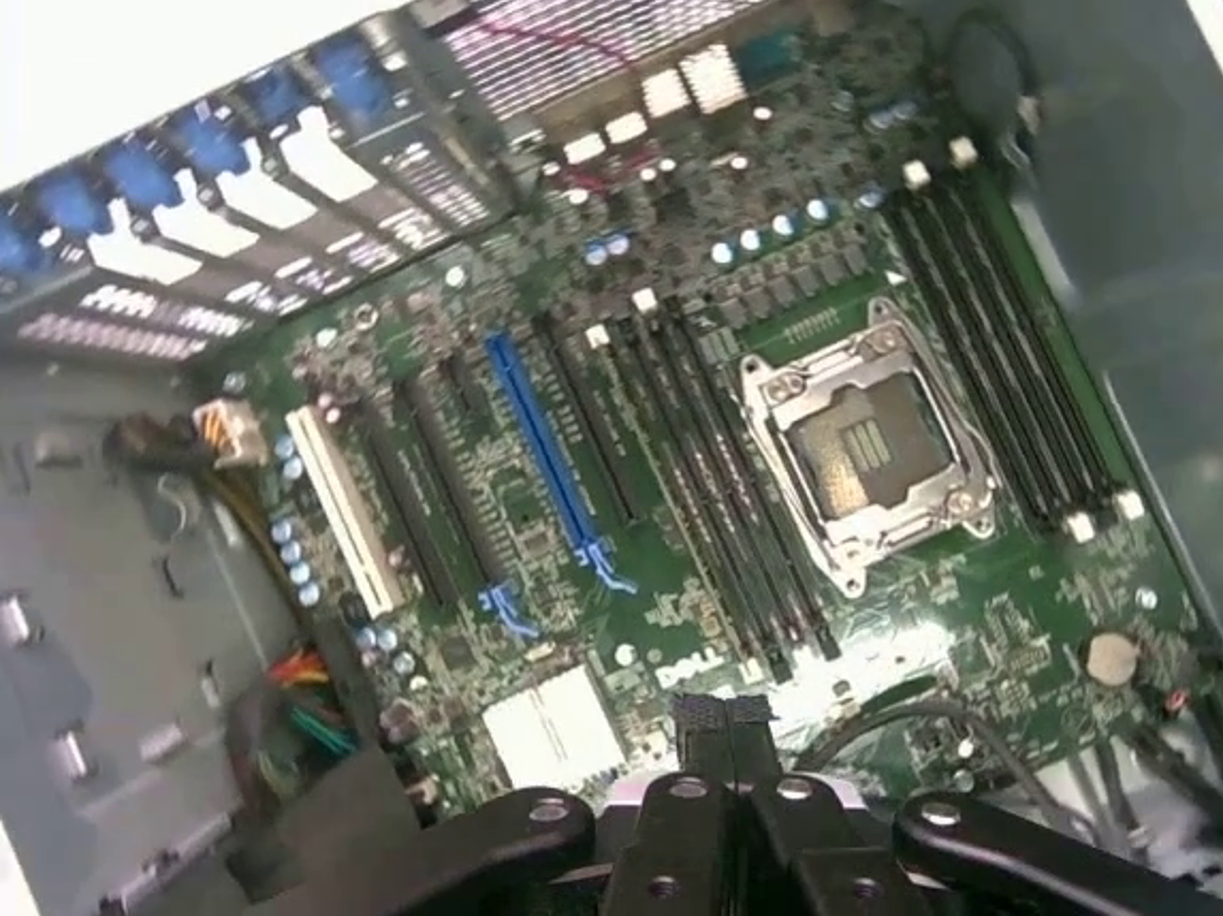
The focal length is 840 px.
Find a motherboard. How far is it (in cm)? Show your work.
Pixel: (741, 419)
Endpoints: (339, 627), (1060, 320)
Span in the image = sqrt((1060 - 339)**2 + (627 - 320)**2) = 784 px
True span ~ 31.0 cm
Depth = focal length * true span / span in the image = 840 * 31.0 / 784 = 33.2 cm
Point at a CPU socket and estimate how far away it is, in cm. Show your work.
Pixel: (876, 455)
Endpoints: (826, 348), (919, 540)
Span in the image = sqrt((919 - 826)**2 + (540 - 348)**2) = 213 px
True span ~ 8.3 cm
Depth = focal length * true span / span in the image = 840 * 8.3 / 213 = 32.7 cm
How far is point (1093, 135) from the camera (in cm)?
26.0
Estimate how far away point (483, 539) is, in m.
0.33
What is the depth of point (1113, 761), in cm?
33.6
